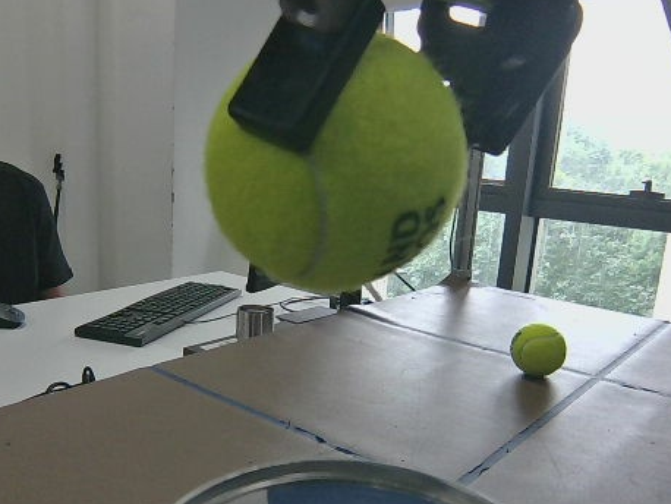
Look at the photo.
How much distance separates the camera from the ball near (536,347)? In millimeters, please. Somewhere near 835 millimetres.
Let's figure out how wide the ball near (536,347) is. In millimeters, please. It's about 65 millimetres across.
